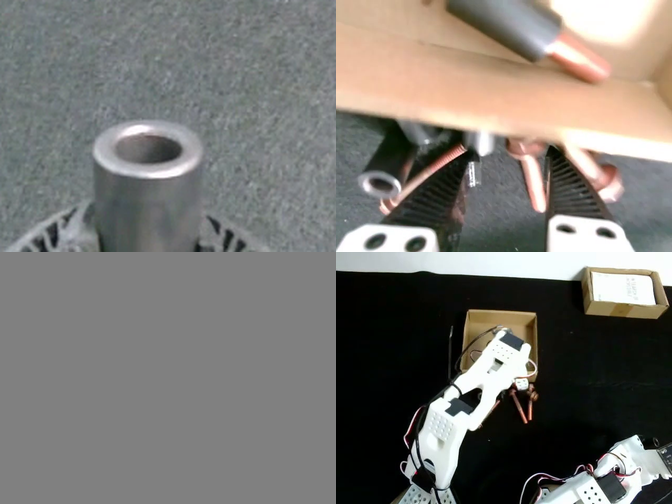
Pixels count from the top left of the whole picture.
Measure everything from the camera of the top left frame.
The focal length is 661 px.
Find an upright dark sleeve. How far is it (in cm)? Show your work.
Location: (148, 203)
Opposite edges: (97, 229), (199, 229)
Apparent size = 199 - 97 = 102 px
Actual size ~ 1.9 cm
Depth = focal length * actual size / apparent size = 661 * 1.9 / 102 = 12.3 cm
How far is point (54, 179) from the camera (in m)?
0.206
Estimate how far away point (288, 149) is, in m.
0.196
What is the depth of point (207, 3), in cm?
22.4
